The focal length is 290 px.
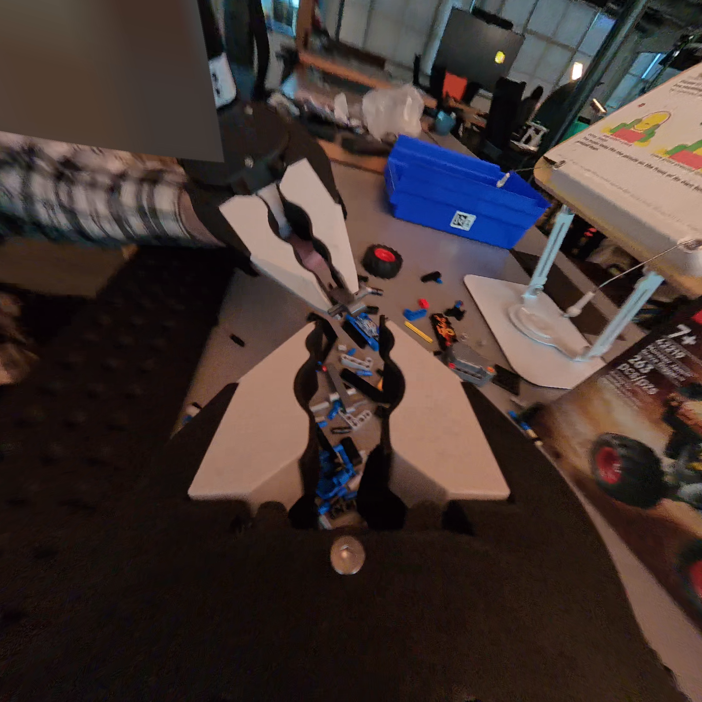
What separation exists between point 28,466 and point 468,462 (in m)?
0.222

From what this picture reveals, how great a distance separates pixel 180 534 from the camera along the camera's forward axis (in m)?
0.055

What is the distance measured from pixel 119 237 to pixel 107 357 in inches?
6.09

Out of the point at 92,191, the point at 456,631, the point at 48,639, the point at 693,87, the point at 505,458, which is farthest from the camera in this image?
the point at 693,87

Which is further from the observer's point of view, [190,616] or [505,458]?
[505,458]

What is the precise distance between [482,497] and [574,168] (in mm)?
435

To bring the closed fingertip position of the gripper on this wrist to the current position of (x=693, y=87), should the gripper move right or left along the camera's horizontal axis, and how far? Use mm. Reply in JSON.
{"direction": "right", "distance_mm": 384}

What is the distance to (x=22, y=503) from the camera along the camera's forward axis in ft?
0.484

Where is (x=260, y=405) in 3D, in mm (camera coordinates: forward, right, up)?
(84, -26, -15)

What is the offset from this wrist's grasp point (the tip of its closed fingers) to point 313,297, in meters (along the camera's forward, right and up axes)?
(0.020, -0.022, 0.017)

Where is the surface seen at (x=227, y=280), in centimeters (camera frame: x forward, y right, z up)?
(31.0, -13.0, 7.4)

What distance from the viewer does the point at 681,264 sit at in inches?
9.52

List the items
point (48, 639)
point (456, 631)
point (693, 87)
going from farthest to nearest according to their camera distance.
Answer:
1. point (693, 87)
2. point (48, 639)
3. point (456, 631)

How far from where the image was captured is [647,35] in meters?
4.644

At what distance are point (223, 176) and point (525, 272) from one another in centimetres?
56.4

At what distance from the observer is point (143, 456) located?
0.177m

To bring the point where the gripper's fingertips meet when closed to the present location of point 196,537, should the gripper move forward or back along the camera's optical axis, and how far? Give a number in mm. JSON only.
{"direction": "back", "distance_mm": 98}

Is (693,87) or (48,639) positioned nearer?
(48,639)

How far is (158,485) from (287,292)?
0.980 feet

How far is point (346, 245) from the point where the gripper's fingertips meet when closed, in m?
0.054

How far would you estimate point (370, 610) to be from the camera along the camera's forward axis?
0.043m

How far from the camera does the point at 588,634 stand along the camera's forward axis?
0.041 m

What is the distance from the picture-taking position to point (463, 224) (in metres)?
0.583

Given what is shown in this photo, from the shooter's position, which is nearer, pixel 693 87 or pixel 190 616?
pixel 190 616

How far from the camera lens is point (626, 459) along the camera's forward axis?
0.751ft

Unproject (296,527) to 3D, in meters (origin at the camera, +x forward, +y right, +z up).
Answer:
(0.185, -0.034, -0.111)

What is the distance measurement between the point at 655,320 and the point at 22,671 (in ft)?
9.296
